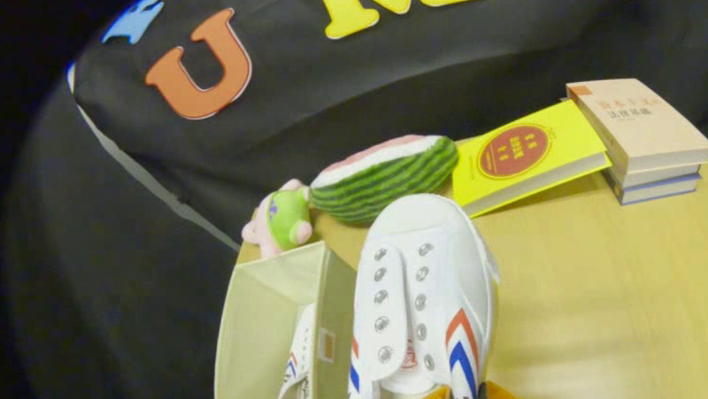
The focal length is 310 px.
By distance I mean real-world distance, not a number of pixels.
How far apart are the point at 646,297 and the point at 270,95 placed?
0.523m

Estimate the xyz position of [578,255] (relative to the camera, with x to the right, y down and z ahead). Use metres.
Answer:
(0.141, 0.036, 0.156)

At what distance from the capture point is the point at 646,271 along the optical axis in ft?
0.392

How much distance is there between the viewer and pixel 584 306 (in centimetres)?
13.0

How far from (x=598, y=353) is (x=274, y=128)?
51.1 centimetres

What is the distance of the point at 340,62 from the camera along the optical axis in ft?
1.305

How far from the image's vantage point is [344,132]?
45.4cm

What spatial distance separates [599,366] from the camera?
10.0 cm

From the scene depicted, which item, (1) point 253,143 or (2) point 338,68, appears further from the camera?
(1) point 253,143

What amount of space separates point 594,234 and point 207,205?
0.655 m

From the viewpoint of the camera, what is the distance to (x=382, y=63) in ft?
1.244

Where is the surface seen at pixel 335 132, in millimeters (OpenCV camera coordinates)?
(-33, -115, 459)

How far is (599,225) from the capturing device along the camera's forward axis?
6.36 inches

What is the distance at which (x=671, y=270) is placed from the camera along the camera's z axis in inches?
4.29

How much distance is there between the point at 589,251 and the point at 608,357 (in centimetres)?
8.2

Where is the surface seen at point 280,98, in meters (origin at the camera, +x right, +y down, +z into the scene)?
(-0.126, -0.180, 0.450)

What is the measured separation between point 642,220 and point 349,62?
40.1 cm

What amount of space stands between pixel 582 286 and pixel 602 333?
37mm

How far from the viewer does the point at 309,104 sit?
1.462 ft
